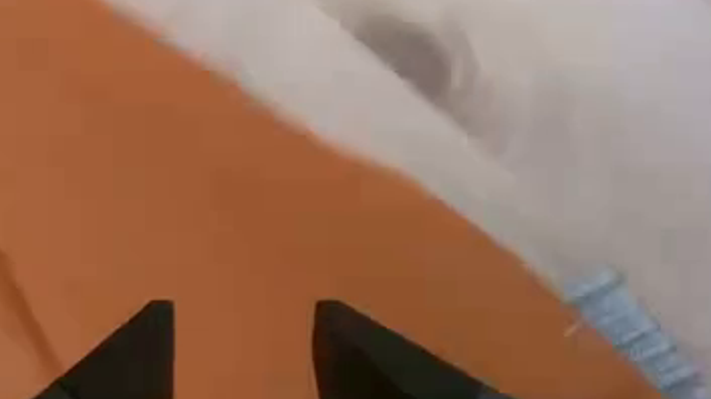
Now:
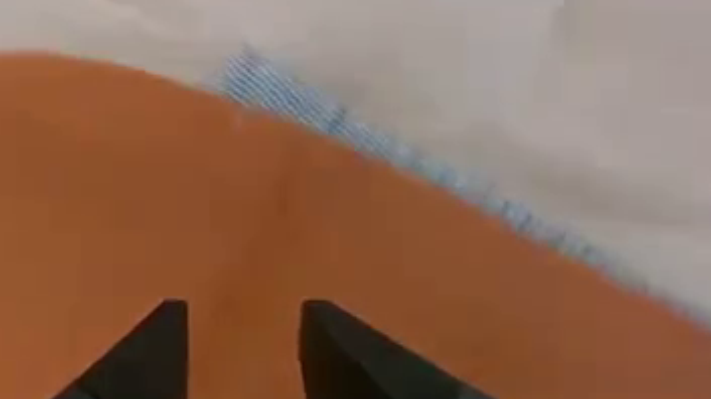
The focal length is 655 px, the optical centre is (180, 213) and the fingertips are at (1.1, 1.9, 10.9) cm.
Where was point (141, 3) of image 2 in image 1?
[520, 172]
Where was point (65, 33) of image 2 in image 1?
[435, 167]
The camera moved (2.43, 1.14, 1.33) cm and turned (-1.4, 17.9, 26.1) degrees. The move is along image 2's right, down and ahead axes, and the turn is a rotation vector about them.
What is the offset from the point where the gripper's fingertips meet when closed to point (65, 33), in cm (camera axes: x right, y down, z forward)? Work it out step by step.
Match in image 1: (435, 167)
Lens distortion: small
Corrected for the turn = (435, 167) rotated by (1.4, -17.9, -26.1) degrees = (179, 97)
Parallax in x = 179 − 65 = 114 px
Pixels from centre = 179 − 180 = -1 px
Depth = (focal length × move right − pixels from centre × move ahead) / parallax = (655 × 2.43 − (-1) × 1.33) / 114 = (1591.65 − (-1.33)) / 114 = 1592.98 / 114 = 14.0 cm
Right of the camera = (x − centre x) × depth / focal length = (65 − 180) × 14.0 / 655 = -2.5 cm
Down from the camera = (y − centre y) × depth / focal length = (33 − 213) × 14.0 / 655 = -3.8 cm
From the fingertips = (right, down, depth) − fingertips = (-2.5, -3.8, 14.0) − (1.1, 1.9, 10.9) = (-3.6, -5.7, 3.1) cm
Between the fingers? no
